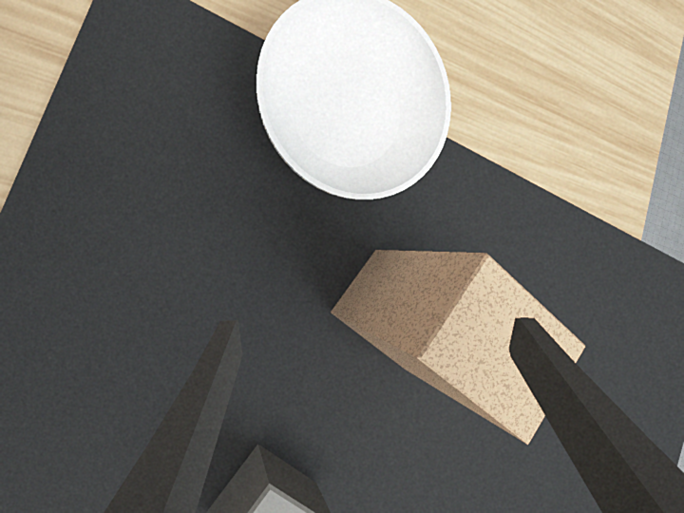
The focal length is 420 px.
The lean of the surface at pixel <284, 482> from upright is 0 degrees.
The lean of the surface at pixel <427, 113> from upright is 42 degrees.
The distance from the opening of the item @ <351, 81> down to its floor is 0.7 in.
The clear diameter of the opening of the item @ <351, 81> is 3.5 in.
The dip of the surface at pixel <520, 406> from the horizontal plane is 0 degrees.
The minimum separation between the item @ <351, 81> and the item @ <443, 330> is 1.0 in.
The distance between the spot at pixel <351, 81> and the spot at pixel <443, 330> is 5.4 in.
